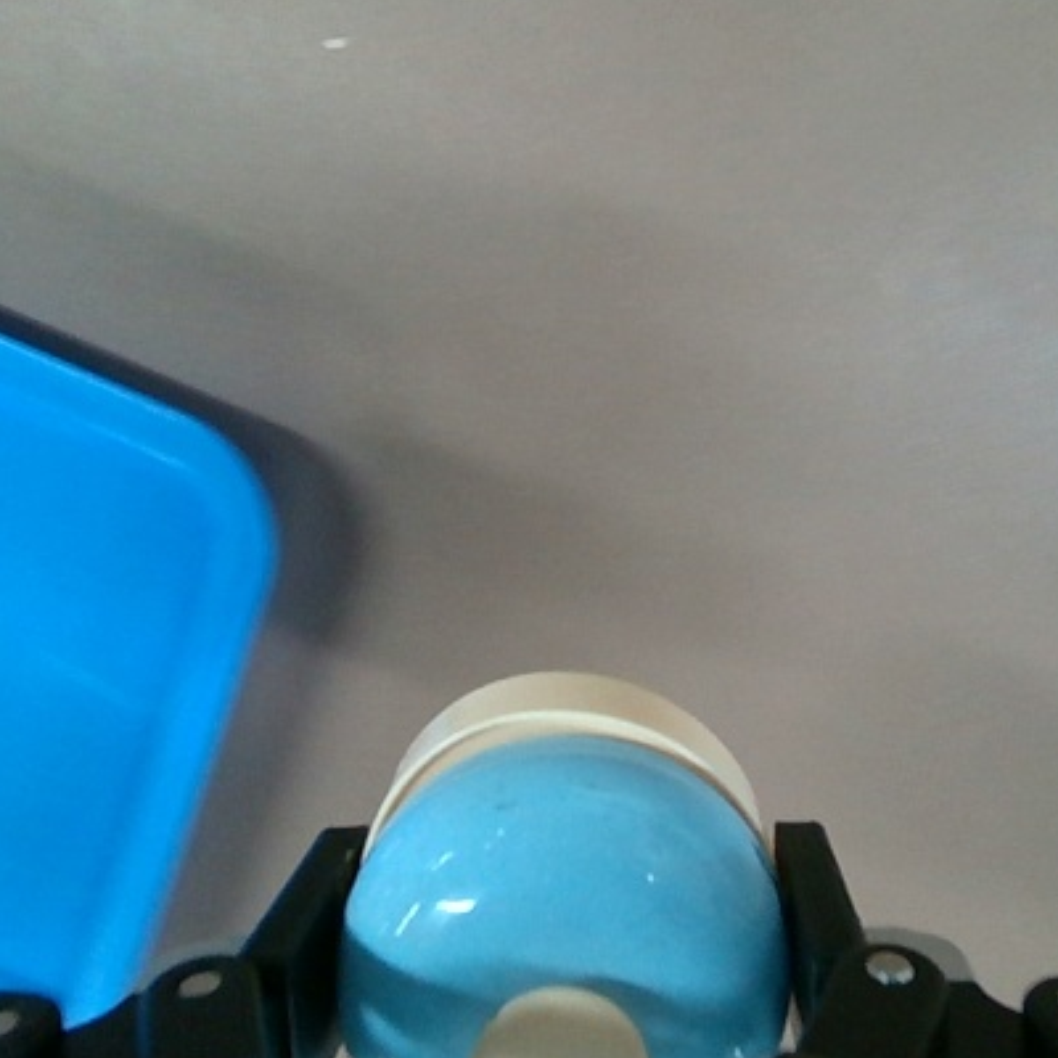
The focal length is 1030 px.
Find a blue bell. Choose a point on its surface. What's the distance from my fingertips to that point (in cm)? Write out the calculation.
Where the fingertips would meet: at (571, 866), depth ≈ 16.4 cm
Blue bell: at (567, 924), depth ≈ 11.4 cm
Forward = object depth - fingertip depth = 11.4 - 16.4 = -5.0 cm
Right of the fingertips ≈ 0.3 cm
Down from the fingertips ≈ -1.2 cm
Distance = sqrt(forward^2 + right^2 + down^2) = sqrt((-5.0)^2 + 0.3^2 + (-1.2)^2) = 5.2 cm
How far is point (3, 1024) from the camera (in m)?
0.10
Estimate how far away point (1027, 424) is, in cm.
27.7
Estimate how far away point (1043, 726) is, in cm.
29.2
